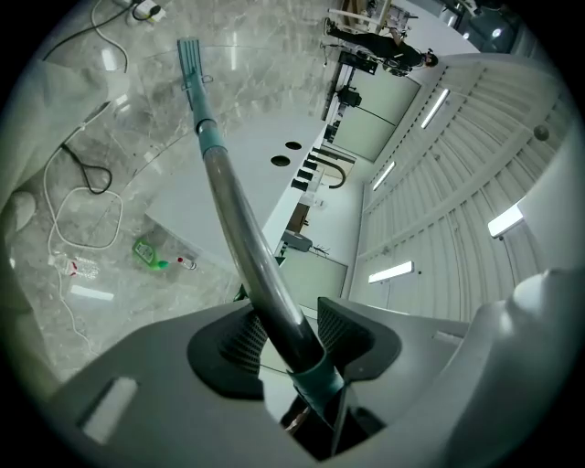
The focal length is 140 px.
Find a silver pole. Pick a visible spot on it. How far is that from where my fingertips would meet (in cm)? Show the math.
Where the fingertips would meet: at (301, 296), depth ≈ 11.0 cm
Silver pole: at (295, 342), depth ≈ 8.0 cm
Forward = object depth - fingertip depth = 8.0 - 11.0 = -3.0 cm
Right of the fingertips ≈ -0.6 cm
Down from the fingertips ≈ 2.1 cm
Total distance = √(forward² + right² + down²) = √((-3.0)² + (-0.6)² + 2.1²) = 3.7 cm
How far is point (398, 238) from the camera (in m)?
2.561
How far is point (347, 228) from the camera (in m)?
4.646
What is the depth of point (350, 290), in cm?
390.1
